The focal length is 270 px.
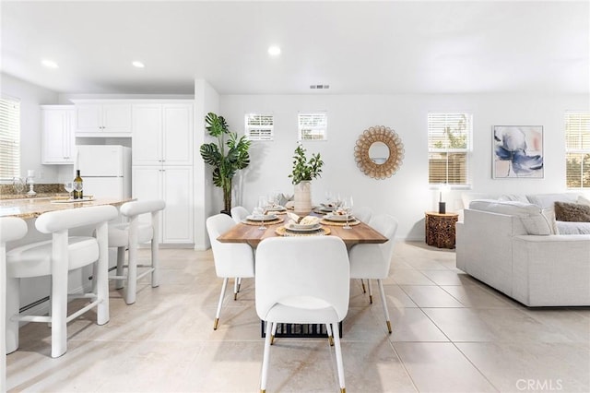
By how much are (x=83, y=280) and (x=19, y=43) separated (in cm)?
296

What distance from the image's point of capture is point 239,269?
1.96 metres

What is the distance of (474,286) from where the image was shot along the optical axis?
2932mm

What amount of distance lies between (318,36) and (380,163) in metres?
2.82

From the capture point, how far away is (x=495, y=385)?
1477 mm

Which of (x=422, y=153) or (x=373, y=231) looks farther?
(x=422, y=153)

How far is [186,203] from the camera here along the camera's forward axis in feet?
14.7

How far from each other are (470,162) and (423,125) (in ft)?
3.79

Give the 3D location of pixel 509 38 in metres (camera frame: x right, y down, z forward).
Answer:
(2.47, -1.82, 3.12)

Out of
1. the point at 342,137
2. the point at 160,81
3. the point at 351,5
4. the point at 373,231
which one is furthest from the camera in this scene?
the point at 342,137

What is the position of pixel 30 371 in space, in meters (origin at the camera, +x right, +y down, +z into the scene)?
(-1.55, 1.02, 1.58)

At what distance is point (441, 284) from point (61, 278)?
339 cm

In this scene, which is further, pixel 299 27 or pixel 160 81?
pixel 160 81

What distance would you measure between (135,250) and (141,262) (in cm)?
149

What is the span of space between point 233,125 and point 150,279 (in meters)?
3.18

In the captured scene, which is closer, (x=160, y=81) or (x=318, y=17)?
(x=318, y=17)

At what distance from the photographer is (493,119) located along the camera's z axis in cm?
520

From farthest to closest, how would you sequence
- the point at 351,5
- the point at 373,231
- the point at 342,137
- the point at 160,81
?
the point at 342,137 > the point at 160,81 > the point at 351,5 > the point at 373,231

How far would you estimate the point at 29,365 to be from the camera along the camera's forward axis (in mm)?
1634

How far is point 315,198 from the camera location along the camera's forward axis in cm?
527

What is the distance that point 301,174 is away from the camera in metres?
2.71

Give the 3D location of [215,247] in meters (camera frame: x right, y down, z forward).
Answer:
(-0.58, 0.37, 1.96)

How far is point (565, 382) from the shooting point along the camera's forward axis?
1.50m
